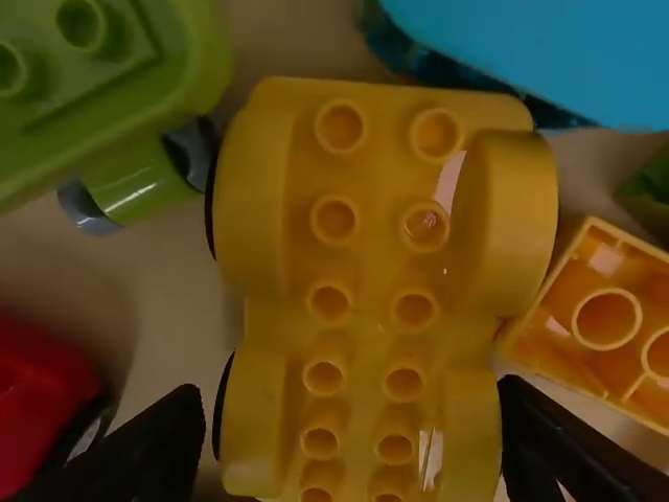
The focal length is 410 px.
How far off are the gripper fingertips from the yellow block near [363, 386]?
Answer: 18 mm
